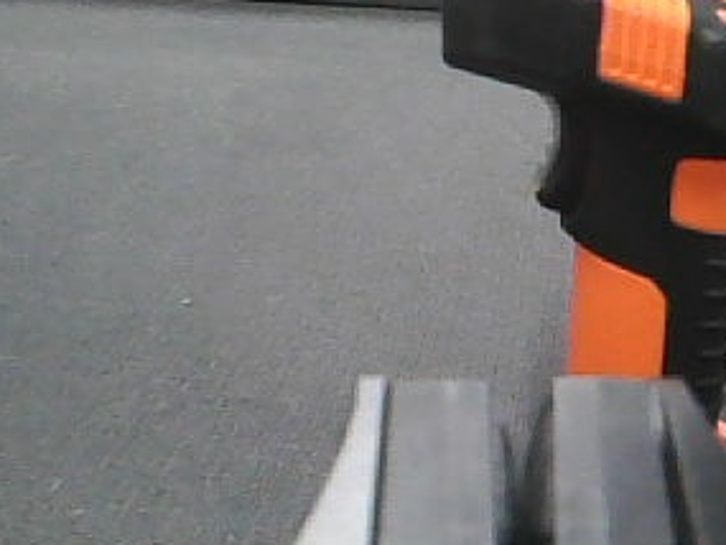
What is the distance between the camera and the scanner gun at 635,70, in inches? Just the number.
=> 10.8
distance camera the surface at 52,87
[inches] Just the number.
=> 30.1
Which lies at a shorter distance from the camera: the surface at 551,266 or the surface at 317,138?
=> surface at 551,266
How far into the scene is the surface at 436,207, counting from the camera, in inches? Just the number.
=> 23.7
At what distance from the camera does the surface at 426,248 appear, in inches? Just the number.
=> 22.0
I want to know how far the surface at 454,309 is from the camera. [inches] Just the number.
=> 20.0
